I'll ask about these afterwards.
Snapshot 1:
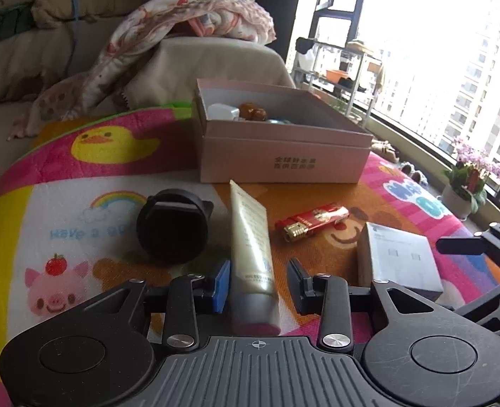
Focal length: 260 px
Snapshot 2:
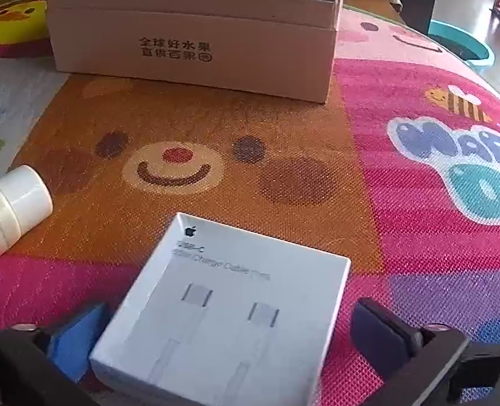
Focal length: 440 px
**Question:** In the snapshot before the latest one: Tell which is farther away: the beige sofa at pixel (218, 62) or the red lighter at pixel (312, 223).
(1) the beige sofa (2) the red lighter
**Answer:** 1

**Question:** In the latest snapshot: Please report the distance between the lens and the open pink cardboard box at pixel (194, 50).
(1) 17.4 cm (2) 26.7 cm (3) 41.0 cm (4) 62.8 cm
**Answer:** 2

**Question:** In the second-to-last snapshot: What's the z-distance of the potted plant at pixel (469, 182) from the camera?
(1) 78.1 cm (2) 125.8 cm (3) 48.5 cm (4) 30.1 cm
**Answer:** 2

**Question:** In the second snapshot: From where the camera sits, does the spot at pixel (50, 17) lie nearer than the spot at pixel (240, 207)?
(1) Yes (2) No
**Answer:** 2

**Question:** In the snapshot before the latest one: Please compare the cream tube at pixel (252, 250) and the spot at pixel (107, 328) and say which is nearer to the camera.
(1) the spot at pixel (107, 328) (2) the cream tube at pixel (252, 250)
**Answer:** 1

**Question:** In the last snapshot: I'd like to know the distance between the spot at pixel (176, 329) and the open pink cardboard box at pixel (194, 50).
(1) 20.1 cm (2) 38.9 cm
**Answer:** 1

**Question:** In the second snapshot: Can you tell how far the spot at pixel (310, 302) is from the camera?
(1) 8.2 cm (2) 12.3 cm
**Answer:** 2

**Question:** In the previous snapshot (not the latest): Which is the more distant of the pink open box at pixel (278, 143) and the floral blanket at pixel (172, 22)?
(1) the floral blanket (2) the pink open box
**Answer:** 1

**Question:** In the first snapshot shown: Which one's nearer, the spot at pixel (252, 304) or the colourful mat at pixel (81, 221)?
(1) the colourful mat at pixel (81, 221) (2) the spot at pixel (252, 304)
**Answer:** 2

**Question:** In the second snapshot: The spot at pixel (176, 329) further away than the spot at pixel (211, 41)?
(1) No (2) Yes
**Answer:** 1

